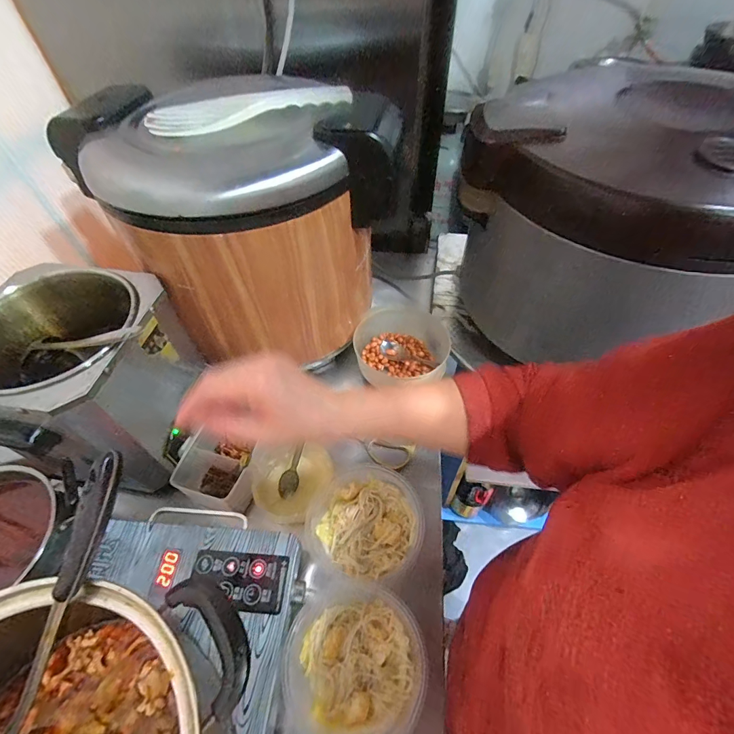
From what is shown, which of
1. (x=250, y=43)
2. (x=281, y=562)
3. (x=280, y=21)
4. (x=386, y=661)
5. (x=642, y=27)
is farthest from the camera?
(x=642, y=27)

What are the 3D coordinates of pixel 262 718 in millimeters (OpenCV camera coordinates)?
(-104, 351, 382)

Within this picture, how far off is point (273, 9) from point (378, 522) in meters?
0.788

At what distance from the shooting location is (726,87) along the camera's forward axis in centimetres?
50.0

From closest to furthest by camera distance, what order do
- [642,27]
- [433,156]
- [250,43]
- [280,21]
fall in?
1. [280,21]
2. [250,43]
3. [433,156]
4. [642,27]

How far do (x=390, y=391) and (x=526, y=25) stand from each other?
1575 millimetres

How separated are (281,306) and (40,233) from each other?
48.7cm

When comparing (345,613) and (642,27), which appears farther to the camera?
(642,27)

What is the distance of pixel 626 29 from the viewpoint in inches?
54.03

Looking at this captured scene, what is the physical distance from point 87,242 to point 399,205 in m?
0.636

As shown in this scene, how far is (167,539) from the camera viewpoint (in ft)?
1.560

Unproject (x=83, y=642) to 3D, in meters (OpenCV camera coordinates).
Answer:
(-0.286, 0.277, 0.384)

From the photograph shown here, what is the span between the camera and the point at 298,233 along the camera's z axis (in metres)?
0.459

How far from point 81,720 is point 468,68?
2.020 meters

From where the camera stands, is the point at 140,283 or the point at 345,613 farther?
the point at 140,283

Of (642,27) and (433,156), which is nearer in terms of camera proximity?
(433,156)

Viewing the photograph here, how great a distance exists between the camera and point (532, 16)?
1.231 metres

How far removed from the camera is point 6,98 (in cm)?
60.4

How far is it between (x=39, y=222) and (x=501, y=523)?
1.382 m

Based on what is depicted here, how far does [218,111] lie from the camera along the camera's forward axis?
48.3 cm

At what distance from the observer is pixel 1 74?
59.6cm

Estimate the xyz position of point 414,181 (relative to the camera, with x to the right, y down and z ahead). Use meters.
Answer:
(0.101, -0.397, 0.816)

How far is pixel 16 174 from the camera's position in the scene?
2.041 ft
